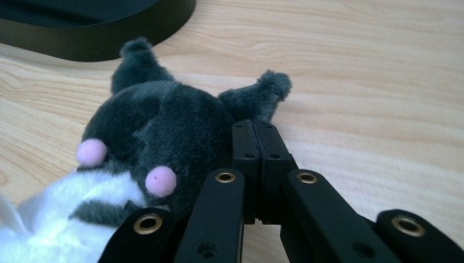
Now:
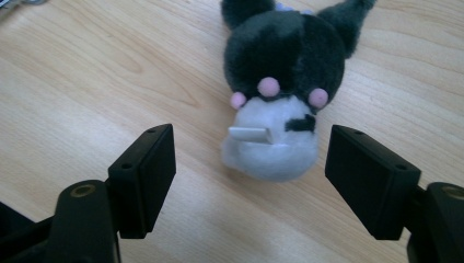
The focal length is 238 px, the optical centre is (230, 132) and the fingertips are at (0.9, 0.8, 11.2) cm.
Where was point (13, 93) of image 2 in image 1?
out of view
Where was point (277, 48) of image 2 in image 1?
[126, 110]
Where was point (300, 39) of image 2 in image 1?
[159, 104]
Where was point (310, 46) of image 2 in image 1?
[170, 112]
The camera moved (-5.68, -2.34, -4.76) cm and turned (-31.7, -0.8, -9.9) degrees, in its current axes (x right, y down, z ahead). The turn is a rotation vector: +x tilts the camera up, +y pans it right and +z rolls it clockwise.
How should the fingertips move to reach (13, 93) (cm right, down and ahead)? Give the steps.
Same point in image 1: out of view, so can't triangulate
Depth ≈ 17.6 cm
Right of the camera ≈ -16.2 cm
Down from the camera ≈ -2.9 cm
Offset = (right, down, depth) − fingertips = (-16.2, -2.9, 17.6) − (0.9, 0.8, 11.2) = (-17.1, -3.7, 6.4) cm
Would the fingertips close on that exact spot? no
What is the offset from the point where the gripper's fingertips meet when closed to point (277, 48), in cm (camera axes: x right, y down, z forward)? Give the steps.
Same point in image 1: (126, 110)
Lens distortion: small
With the camera's turn undone = (126, 110) rotated by (31.7, 0.8, 9.9) degrees = (122, -71)
Disparity in x = 122 − 277 = -155 px
Pixels from centre = 122 − 230 = -108 px
Depth = (focal length × move right − pixels from centre × move ahead) ÷ disparity = (238 × (-5.68) − (-108) × (-4.76)) ÷ (-155) = (-1351.84 − 514.08) ÷ (-155) = -1865.92 ÷ (-155) = 12.0 cm
Right of the camera = (x − centre x) × depth ÷ focal length = (277 − 230) × 12.0 ÷ 238 = 2.4 cm
Down from the camera = (y − centre y) × depth ÷ focal length = (48 − 132) × 12.0 ÷ 238 = -4.2 cm
Offset = (right, down, depth) − fingertips = (2.4, -4.2, 12.0) − (0.9, 0.8, 11.2) = (1.5, -5.0, 0.8) cm
Would the fingertips close on that exact spot? no
